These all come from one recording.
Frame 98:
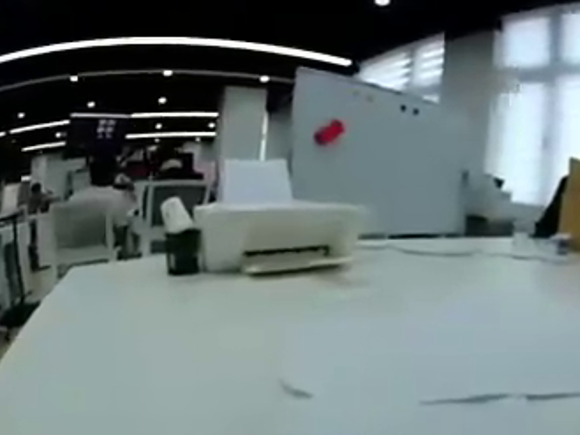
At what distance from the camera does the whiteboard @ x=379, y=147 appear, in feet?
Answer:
4.6 feet
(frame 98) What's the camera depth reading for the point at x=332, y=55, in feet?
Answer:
14.8 feet
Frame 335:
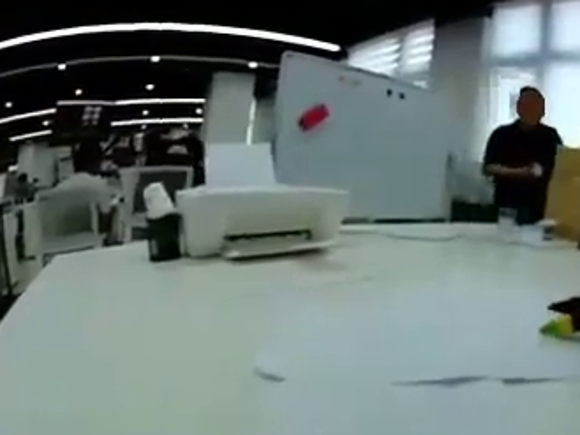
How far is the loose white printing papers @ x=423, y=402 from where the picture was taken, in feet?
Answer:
0.9 feet
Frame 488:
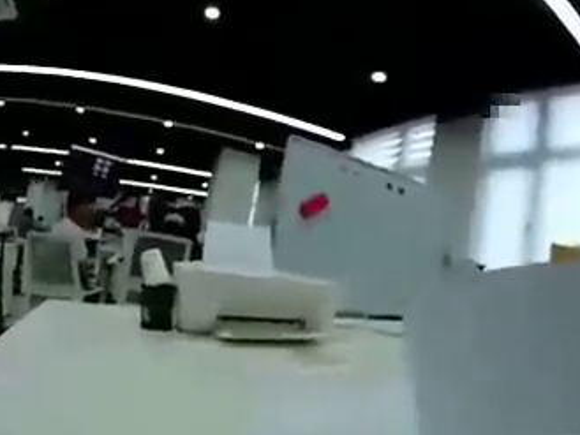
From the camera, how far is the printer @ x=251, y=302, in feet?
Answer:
2.9 feet
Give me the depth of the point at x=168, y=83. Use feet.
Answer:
13.2 feet
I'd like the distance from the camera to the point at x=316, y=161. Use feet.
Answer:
4.4 feet
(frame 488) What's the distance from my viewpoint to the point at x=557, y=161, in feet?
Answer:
7.5 feet
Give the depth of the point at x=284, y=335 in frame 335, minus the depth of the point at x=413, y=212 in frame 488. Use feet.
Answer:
-3.6 feet
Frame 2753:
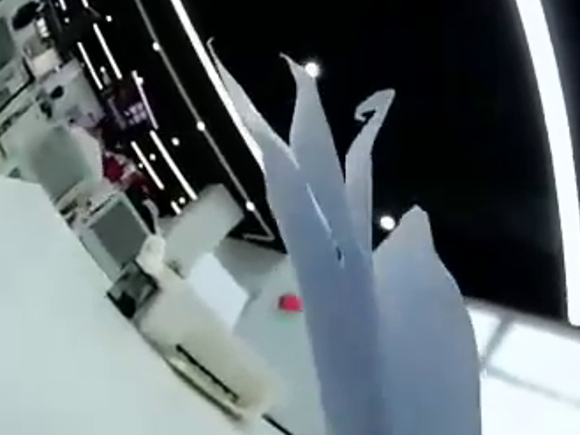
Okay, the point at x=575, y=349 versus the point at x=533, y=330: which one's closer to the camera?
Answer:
The point at x=575, y=349
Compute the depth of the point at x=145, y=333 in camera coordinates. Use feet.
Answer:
2.4 feet
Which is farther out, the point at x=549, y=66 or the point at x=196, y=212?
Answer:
The point at x=196, y=212
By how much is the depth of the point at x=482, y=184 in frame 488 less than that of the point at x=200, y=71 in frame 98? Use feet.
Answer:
7.2 feet
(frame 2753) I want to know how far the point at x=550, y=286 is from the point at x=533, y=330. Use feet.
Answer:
1.5 feet
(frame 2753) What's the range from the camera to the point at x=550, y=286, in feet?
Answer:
8.7 feet
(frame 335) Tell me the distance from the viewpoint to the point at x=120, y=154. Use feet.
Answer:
20.5 feet
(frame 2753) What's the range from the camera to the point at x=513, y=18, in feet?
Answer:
5.7 feet
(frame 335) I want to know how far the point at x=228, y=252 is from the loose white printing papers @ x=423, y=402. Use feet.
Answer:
2.1 feet
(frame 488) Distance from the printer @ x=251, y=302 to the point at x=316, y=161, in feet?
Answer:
2.1 feet
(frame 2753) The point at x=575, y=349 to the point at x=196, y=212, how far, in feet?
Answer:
16.8 feet
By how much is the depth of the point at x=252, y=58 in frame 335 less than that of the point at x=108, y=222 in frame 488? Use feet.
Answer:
3.0 feet
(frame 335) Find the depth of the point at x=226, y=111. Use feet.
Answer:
19.4 feet
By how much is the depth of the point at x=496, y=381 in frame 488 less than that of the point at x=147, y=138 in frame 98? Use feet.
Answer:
20.0 feet
